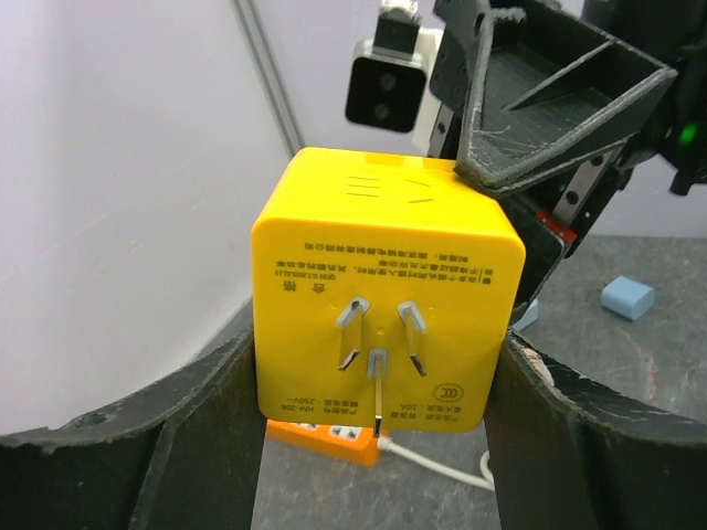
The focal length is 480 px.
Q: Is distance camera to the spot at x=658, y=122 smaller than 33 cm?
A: yes
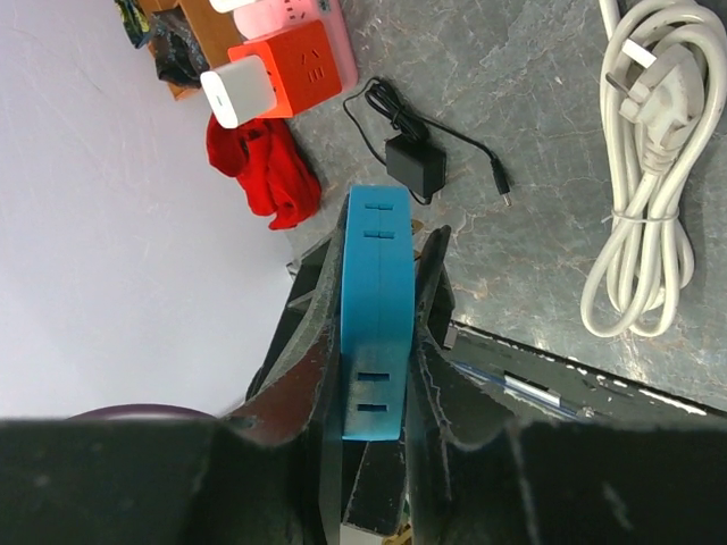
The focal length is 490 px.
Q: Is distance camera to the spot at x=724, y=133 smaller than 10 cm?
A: no
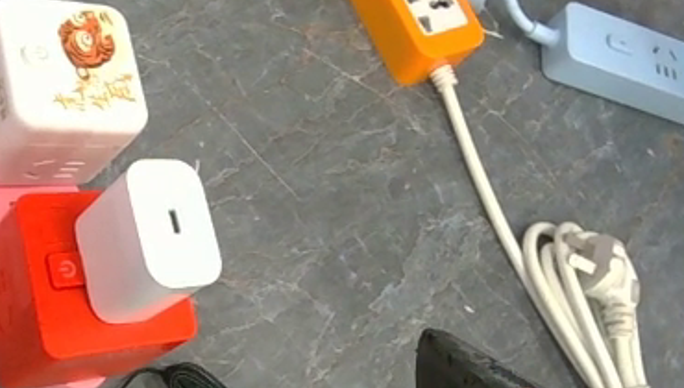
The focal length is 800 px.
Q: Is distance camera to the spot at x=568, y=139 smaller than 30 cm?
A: no
